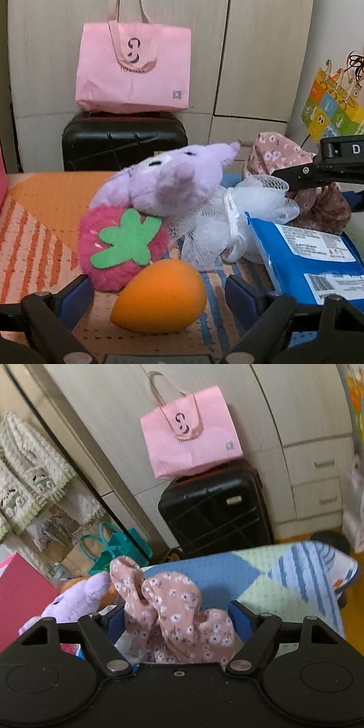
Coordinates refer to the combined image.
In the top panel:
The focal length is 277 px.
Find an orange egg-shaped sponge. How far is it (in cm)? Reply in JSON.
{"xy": [158, 300], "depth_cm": 13.7}
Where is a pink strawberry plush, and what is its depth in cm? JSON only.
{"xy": [117, 245], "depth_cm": 15.8}
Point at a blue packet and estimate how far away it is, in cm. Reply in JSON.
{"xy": [316, 261], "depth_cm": 16.2}
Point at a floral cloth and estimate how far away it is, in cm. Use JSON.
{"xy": [275, 154], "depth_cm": 19.8}
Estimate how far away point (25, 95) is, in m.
0.778
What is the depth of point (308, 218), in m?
0.203
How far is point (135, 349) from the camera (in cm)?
14.3
